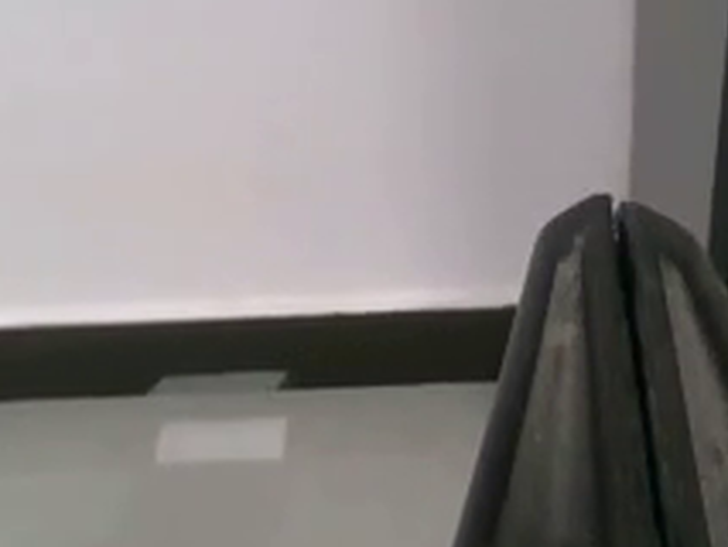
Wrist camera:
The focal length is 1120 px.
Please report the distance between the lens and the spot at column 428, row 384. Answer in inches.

about 18.6 in

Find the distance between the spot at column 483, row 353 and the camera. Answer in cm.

about 46.2 cm

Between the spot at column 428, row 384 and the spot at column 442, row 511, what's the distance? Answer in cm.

about 6.5 cm

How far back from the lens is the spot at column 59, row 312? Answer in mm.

about 473 mm

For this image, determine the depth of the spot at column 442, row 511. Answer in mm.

about 426 mm

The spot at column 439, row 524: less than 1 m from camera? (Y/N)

Y

